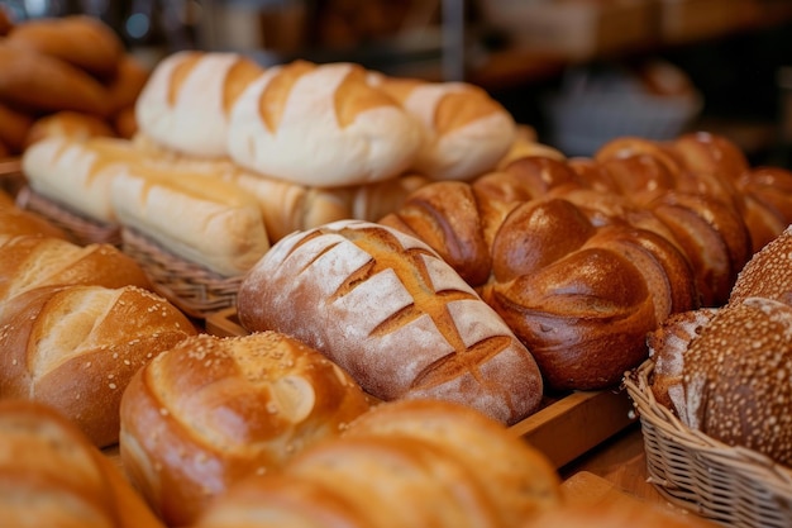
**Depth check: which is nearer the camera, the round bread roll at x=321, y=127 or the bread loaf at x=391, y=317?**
The bread loaf

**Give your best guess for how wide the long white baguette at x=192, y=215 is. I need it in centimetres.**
~8 centimetres

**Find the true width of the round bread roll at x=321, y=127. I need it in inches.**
~5 inches

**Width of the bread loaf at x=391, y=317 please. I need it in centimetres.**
~12 centimetres

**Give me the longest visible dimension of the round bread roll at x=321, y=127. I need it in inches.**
~7 inches

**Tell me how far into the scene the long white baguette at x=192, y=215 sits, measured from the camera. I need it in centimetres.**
~113 centimetres

